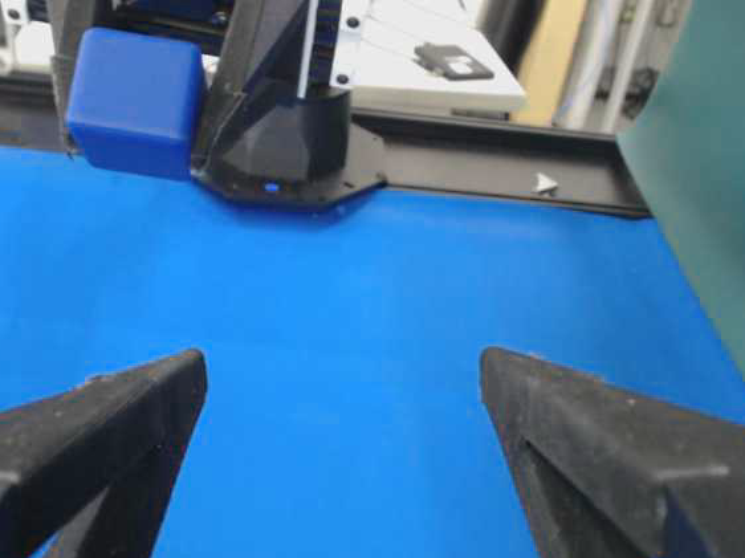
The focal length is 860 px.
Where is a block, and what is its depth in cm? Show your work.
Location: (137, 84)
Edges: (123, 170), (145, 36)
Size in the image = sqrt((145 - 123)**2 + (170 - 36)**2) = 136 px
Physical size ~ 4.5 cm
Distance from the camera = focal length * physical size / size in the image = 860 * 4.5 / 136 = 28.5 cm
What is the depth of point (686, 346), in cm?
66.3
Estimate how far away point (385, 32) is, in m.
1.254
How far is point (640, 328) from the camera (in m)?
0.675
